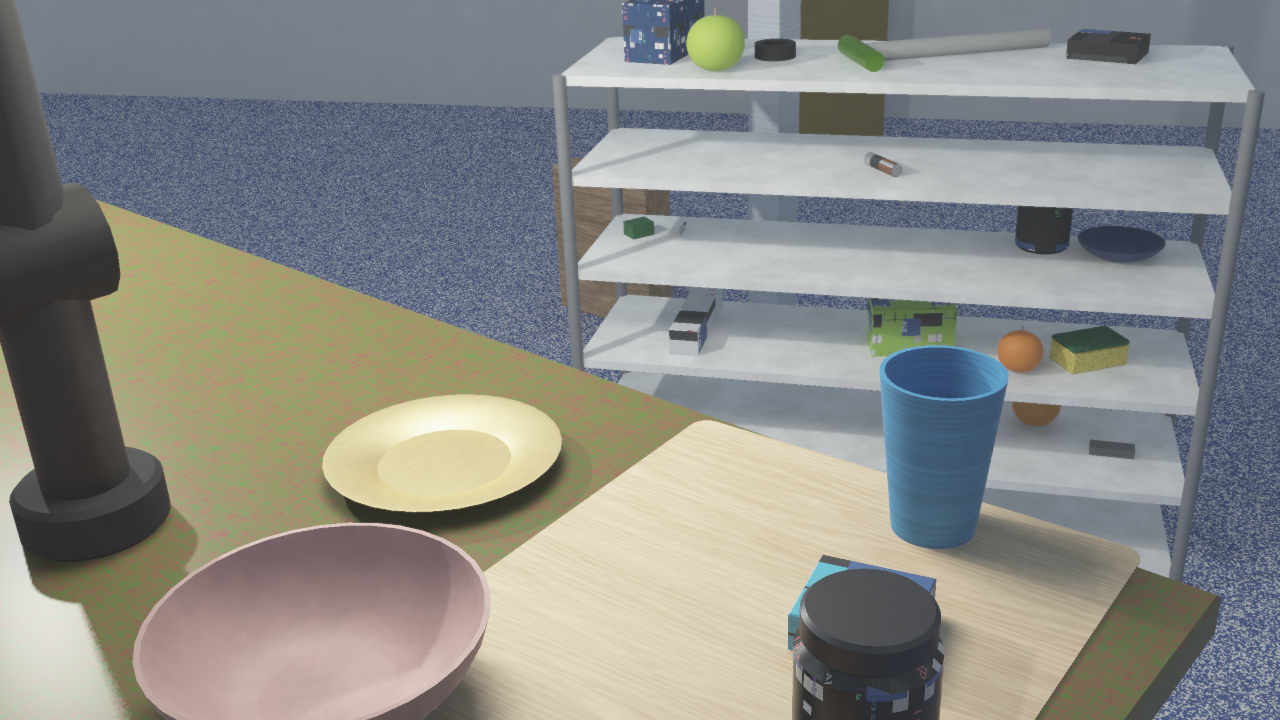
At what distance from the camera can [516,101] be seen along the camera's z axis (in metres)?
4.406

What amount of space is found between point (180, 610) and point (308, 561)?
2.97 inches

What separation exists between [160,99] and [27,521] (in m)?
4.263

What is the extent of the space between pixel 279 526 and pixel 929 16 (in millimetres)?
3500

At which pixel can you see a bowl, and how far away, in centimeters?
[317, 628], 72.3 centimeters

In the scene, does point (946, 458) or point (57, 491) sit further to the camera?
point (57, 491)

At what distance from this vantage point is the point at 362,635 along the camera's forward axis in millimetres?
720

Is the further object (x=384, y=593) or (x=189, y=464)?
(x=189, y=464)

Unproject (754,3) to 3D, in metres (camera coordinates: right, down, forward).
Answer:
(0.190, -0.593, 2.169)

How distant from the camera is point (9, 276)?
72.8 centimetres

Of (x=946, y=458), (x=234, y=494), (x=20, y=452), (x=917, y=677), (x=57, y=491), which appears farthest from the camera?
(x=20, y=452)

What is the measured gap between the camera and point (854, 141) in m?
1.890

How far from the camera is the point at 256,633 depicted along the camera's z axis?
711 mm

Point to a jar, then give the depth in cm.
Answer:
(867, 649), 49.8 cm

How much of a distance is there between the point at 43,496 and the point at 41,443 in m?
0.041

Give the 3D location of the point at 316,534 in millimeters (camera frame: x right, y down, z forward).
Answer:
(-182, 98, 735)

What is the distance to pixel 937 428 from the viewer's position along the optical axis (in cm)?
73.9

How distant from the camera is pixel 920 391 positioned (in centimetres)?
80.0

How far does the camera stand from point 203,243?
1.330 m
